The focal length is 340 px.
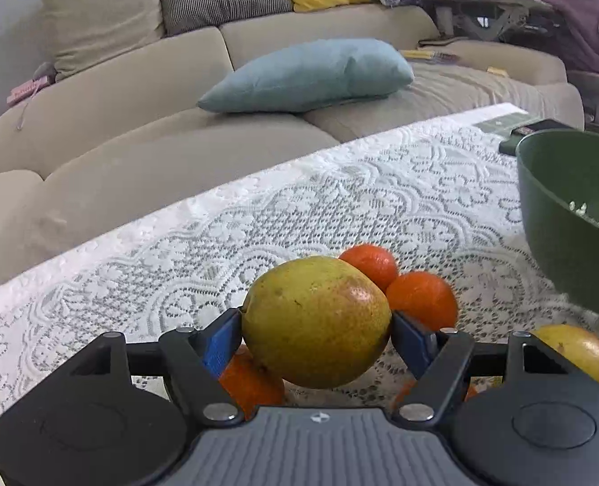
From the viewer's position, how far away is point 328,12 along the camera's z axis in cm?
106.4

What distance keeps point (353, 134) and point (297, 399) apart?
49.1 cm

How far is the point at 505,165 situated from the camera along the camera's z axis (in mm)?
350

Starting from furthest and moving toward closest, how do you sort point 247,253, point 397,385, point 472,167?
point 472,167
point 247,253
point 397,385

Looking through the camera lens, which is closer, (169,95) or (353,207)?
(353,207)

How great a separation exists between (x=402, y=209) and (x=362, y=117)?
1.123ft

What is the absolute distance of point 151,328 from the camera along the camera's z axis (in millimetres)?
241

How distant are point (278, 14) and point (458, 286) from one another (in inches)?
47.44

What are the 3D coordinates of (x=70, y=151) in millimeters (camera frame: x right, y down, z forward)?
(-760, -293, 879)

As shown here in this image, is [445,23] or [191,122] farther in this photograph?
[445,23]

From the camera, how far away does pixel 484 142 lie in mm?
414

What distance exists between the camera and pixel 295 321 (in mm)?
124

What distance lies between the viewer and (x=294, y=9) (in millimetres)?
1045

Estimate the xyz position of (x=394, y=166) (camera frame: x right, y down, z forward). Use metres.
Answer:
(0.115, -0.093, 0.387)

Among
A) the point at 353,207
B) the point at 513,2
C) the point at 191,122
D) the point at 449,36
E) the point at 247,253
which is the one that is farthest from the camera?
the point at 449,36

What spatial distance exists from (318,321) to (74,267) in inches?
13.85

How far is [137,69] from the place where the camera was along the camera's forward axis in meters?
0.902

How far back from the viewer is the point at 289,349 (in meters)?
0.124

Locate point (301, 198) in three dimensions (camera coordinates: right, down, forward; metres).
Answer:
(0.002, -0.049, 0.364)

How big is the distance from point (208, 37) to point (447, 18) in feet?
3.718

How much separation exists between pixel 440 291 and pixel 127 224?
0.380 meters

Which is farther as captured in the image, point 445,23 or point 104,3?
point 445,23

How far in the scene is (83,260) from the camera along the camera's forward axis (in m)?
0.346
